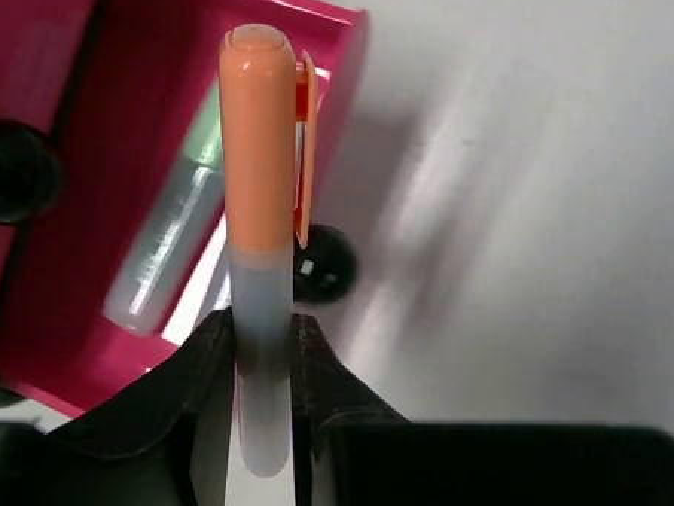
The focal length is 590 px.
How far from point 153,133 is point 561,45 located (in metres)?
0.186

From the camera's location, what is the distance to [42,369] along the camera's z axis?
222mm

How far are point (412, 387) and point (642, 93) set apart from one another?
16.7cm

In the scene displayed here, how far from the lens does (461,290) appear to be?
0.925 ft

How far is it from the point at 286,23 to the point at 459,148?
11.1cm

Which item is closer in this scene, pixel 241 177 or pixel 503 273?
pixel 241 177

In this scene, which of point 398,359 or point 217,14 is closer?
point 217,14

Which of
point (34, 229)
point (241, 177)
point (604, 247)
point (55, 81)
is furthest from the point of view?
point (604, 247)

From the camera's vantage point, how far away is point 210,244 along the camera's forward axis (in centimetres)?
23.0

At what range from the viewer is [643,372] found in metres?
0.265

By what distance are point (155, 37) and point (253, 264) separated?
0.141 m

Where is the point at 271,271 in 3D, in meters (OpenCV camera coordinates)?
(-0.014, 0.004, 0.126)

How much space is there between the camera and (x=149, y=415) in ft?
0.262

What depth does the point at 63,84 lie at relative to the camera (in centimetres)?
18.3

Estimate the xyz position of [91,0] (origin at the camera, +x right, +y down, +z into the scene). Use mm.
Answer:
(-79, -81, 182)

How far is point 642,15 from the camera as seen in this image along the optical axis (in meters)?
0.267

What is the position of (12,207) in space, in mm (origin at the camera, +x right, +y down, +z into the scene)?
(-93, -13, 159)

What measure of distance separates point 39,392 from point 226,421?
13.7cm

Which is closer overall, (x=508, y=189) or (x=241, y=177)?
(x=241, y=177)

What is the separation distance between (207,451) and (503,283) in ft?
0.701

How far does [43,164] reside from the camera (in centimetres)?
16.1

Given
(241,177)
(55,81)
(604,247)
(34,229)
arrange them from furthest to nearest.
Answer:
(604,247)
(34,229)
(55,81)
(241,177)

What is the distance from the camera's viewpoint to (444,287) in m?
0.284
